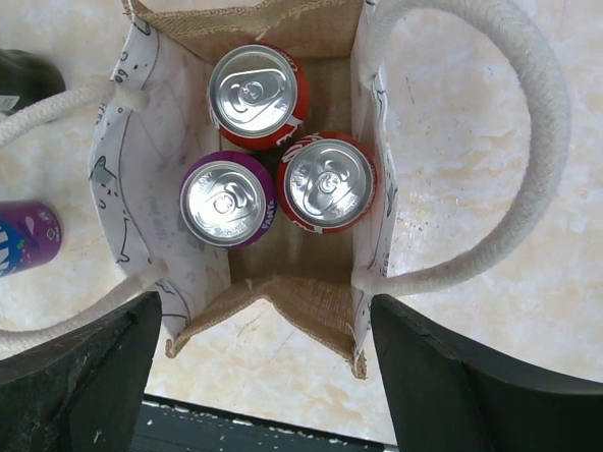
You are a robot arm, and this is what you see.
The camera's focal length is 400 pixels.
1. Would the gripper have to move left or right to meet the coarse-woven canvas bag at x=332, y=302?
Right.
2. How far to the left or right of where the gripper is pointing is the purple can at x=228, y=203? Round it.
Left 3 centimeters.
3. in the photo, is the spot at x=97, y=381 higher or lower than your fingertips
Lower.
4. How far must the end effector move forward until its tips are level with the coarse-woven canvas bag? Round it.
8 centimeters.
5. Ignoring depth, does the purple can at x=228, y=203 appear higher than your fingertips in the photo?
Yes.
